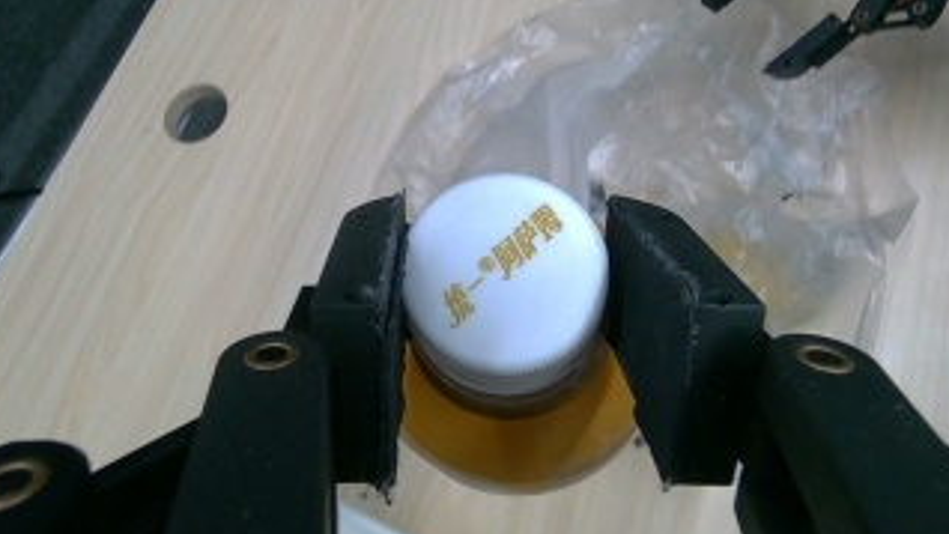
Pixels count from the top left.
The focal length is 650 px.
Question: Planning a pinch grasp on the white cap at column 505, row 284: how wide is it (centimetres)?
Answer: My estimate is 2.8 cm.

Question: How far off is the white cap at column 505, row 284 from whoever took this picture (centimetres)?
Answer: 9.2 cm, roughly.

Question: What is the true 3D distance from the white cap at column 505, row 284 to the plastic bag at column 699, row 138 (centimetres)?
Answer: About 33.1 cm, straight-line.

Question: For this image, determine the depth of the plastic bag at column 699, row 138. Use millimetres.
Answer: 386 mm or so.

